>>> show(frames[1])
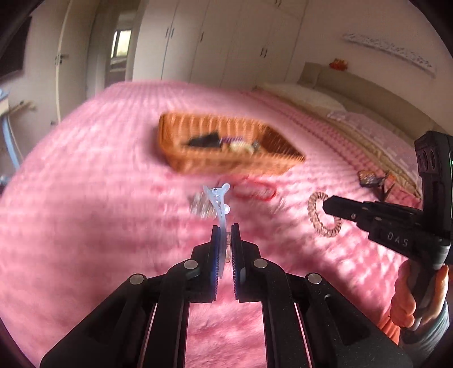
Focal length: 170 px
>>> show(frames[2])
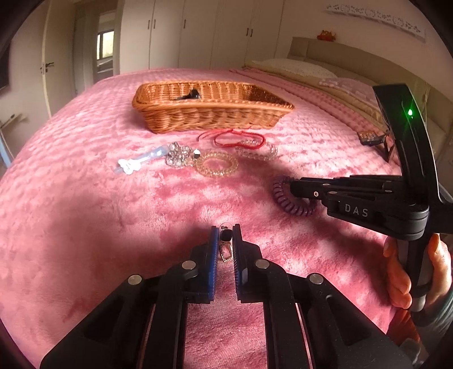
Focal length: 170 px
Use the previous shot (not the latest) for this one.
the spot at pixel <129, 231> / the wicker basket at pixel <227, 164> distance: 18.9 cm
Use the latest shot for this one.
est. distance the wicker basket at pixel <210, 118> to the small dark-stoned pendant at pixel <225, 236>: 21.2 cm
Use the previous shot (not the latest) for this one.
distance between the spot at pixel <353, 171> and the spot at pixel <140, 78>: 217.4 cm
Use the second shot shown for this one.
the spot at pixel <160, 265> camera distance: 11.2 cm
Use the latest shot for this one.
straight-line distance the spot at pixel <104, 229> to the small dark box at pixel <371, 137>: 70.5 cm
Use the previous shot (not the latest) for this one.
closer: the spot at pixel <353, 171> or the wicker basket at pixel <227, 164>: the wicker basket at pixel <227, 164>
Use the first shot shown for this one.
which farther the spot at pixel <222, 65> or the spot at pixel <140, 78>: the spot at pixel <222, 65>
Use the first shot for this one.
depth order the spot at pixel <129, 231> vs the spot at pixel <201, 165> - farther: the spot at pixel <201, 165>
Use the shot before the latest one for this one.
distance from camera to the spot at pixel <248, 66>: 191.2 cm
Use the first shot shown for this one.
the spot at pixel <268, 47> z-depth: 176.4 cm
